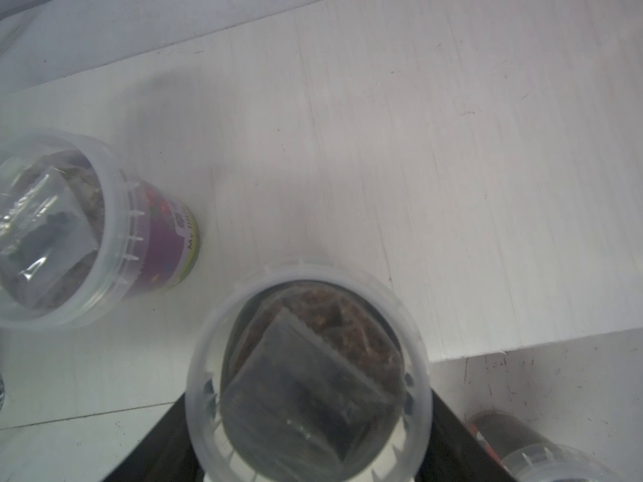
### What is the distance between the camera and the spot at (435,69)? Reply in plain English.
The spot at (435,69) lies at roughly 5.9 in from the camera.

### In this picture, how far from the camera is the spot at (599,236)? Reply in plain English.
Along the camera's viewing axis, the spot at (599,236) is 5.4 in out.

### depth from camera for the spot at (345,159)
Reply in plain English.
Looking through the camera, the spot at (345,159) is about 5.9 in away.

